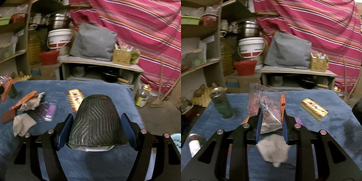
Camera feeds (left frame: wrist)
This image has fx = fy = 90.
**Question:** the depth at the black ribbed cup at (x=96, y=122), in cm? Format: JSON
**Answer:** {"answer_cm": 9.1}

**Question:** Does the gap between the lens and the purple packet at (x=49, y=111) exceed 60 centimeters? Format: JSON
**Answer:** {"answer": false}

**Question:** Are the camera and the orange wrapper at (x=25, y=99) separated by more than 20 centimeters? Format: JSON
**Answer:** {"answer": true}

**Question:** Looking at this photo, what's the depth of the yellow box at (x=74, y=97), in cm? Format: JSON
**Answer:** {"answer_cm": 31.6}

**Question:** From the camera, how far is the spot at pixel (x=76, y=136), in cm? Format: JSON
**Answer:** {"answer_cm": 7.9}

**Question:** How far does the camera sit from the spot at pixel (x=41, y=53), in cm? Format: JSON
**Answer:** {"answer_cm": 68.0}

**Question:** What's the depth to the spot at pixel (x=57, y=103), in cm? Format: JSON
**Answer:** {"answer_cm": 31.3}

